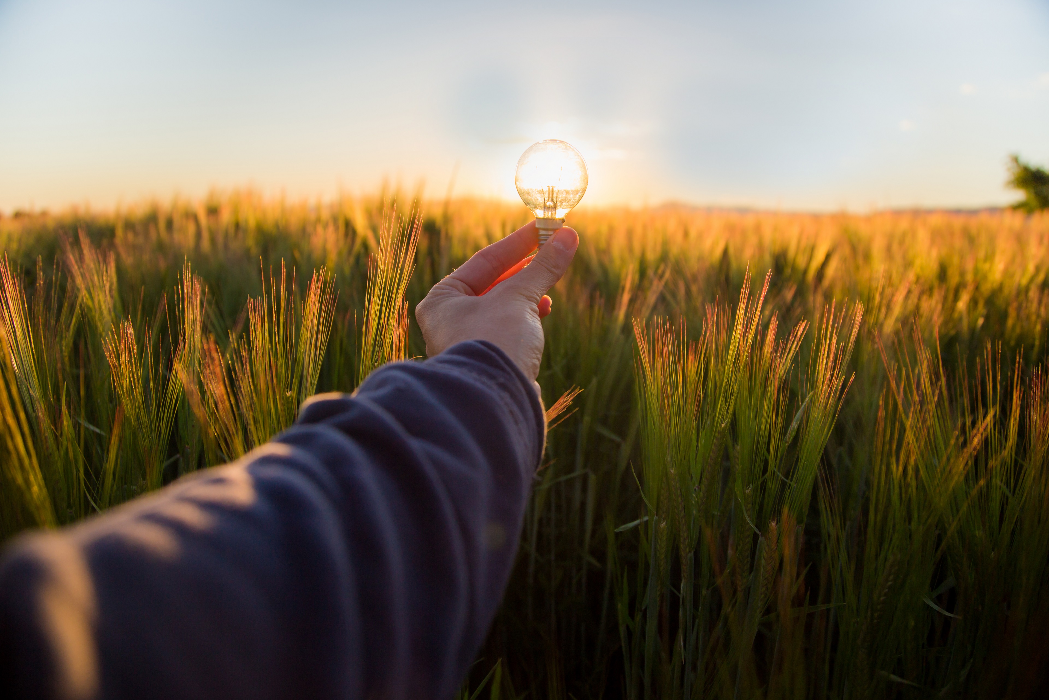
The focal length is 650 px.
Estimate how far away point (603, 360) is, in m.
0.544
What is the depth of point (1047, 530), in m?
0.332
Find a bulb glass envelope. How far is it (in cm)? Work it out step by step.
Pixel: (551, 178)
Endpoints: (549, 218), (553, 139)
Size in pixels = √((553 − 549)² + (218 − 139)²) = 79 px
True size ≈ 5.0 cm
Distance = focal length × true size / size in pixels = 650 × 5.0 / 79 = 41.1 cm
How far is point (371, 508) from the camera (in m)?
0.194
